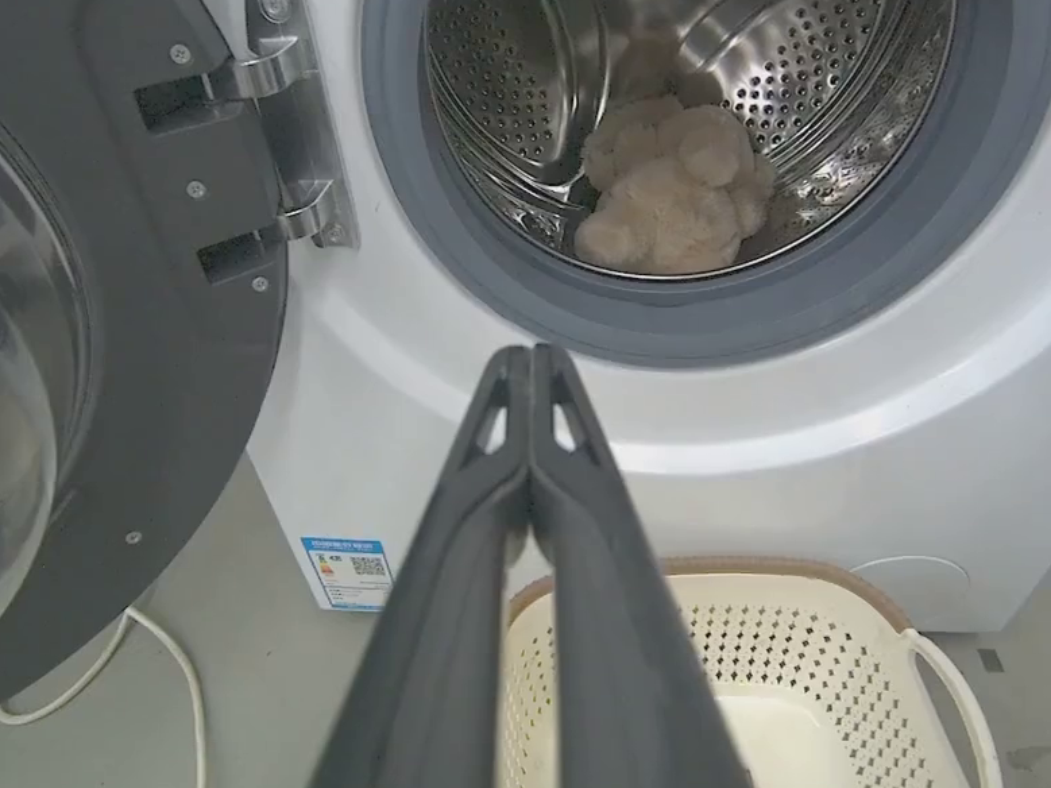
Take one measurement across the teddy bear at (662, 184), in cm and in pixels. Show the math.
Actual size: about 18.6 cm
Endpoints: (588, 178), (771, 195)
Apparent size = sqrt((771 - 588)^2 + (195 - 178)^2) = 184 px
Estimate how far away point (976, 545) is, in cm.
48.0
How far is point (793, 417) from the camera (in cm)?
43.7
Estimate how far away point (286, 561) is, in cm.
67.9
